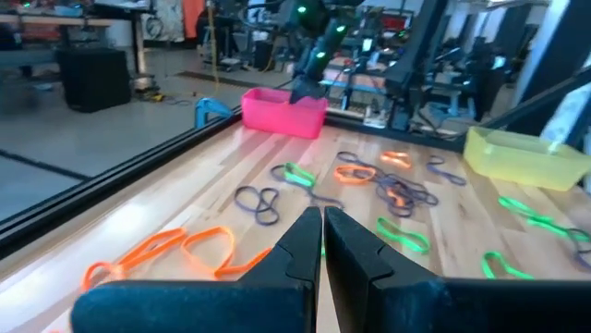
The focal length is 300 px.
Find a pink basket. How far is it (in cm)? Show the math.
Position in the image: (270, 116)
Edges: (241, 105), (323, 119)
Apparent span = √((323 - 241)² + (119 - 105)²) = 83 px
Actual span ≈ 17.6 cm
Distance = focal length × actual span / apparent span = 300 × 17.6 / 83 = 63.6 cm
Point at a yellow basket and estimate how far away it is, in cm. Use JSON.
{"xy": [515, 157], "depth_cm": 54.9}
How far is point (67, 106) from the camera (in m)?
3.12
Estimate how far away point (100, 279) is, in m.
0.26
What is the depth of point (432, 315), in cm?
3.8
